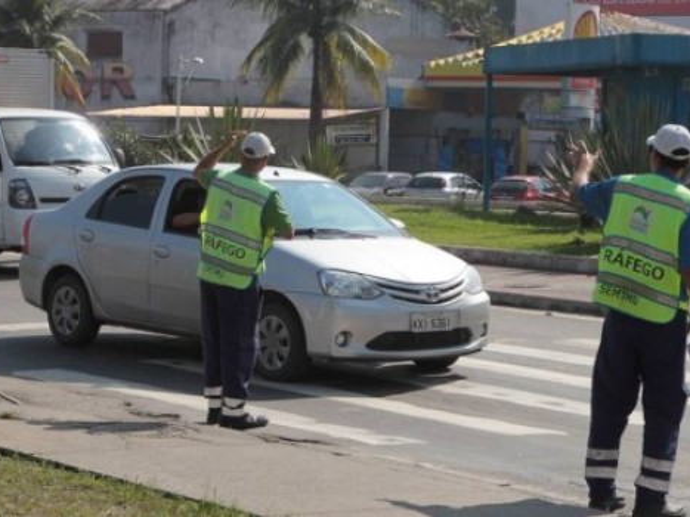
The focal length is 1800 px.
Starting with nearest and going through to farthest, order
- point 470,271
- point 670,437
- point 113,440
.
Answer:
point 670,437, point 113,440, point 470,271

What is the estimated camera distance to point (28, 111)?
22.2 m

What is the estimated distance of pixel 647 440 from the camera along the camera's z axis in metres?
8.04

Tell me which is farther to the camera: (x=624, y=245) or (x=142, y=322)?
(x=142, y=322)

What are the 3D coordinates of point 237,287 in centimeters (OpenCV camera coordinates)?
(-63, 17, 1053)

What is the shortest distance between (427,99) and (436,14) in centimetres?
1483

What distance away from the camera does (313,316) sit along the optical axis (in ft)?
41.2

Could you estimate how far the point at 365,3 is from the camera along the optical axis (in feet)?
178

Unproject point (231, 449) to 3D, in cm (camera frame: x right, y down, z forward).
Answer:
(-58, 98, 921)

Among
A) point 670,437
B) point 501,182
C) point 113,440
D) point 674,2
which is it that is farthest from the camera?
point 674,2

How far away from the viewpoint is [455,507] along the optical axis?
7.87m

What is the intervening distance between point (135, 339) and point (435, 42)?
5783 cm

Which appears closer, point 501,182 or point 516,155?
point 501,182

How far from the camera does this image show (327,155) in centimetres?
2978

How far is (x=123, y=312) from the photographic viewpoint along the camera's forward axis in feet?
46.0

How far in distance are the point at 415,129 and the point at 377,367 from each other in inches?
1977

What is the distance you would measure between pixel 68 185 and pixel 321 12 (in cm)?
3340

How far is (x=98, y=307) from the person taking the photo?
561 inches

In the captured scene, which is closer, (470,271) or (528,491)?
(528,491)

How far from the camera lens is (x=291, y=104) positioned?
2578 inches

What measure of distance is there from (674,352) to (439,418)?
3.74 metres

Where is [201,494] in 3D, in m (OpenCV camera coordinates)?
(-0.62, 1.01, 7.73)

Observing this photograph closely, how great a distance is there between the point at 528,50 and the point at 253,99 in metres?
33.0
